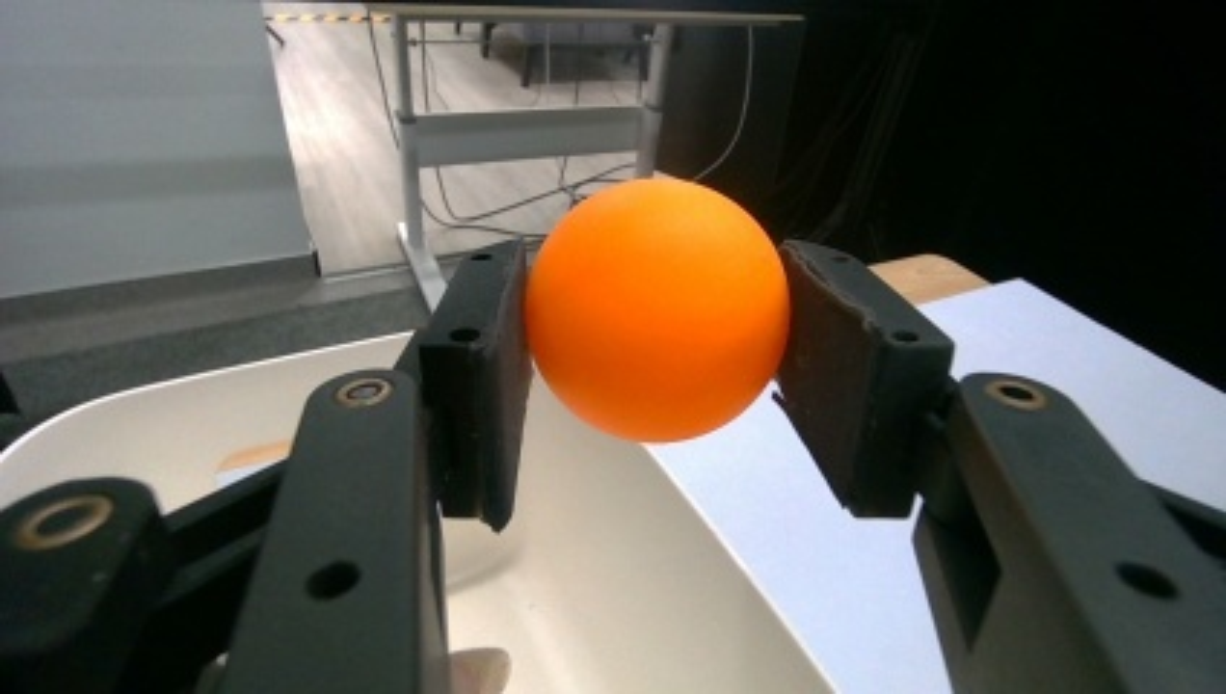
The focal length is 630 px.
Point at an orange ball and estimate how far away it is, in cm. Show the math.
Position in the image: (657, 313)
Edges: (527, 310), (787, 310)
Size in the image = 787 - 527 = 260 px
Real size ≈ 4.3 cm
Depth = focal length × real size / size in the image = 630 × 4.3 / 260 = 10.4 cm
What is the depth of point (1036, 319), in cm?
61.4
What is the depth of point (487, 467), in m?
0.086
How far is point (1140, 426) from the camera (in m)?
0.496
